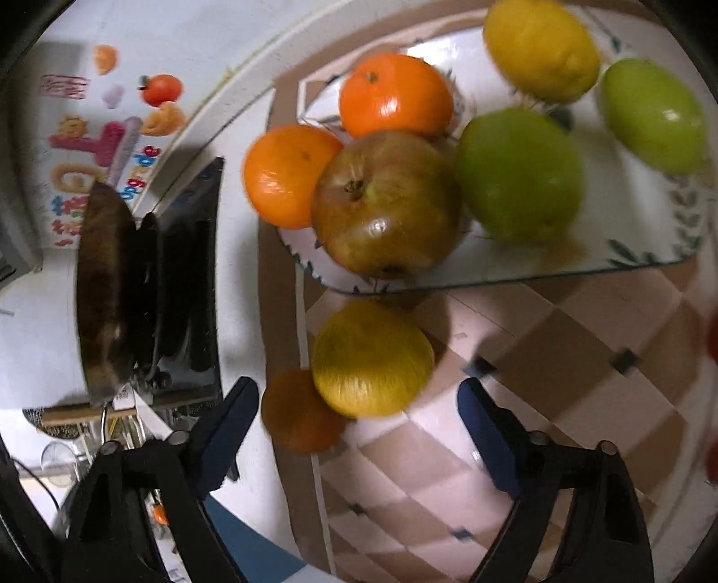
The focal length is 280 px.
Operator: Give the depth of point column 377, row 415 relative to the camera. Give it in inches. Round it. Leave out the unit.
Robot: 5
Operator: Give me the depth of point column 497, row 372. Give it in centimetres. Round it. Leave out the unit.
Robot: 13
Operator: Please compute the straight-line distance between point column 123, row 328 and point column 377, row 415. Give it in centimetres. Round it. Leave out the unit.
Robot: 27
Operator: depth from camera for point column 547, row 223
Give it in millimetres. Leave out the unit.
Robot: 79
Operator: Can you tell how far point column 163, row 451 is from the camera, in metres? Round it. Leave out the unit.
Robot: 0.06
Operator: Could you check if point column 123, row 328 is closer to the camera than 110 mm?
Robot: No
